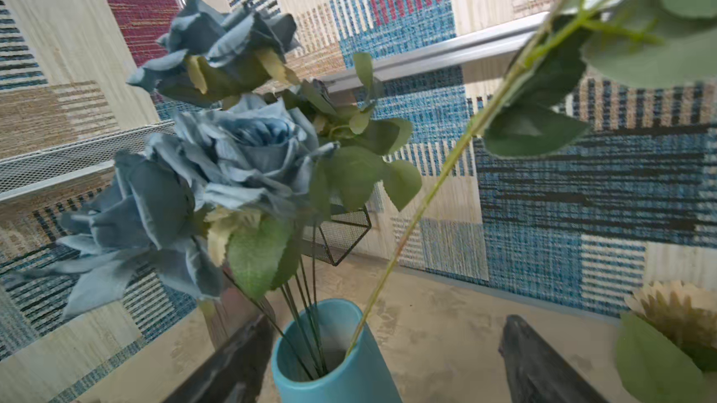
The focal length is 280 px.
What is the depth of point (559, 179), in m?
0.398
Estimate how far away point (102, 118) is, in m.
0.580
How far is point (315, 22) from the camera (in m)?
0.512
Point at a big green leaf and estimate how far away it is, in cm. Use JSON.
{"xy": [661, 376], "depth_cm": 31.4}
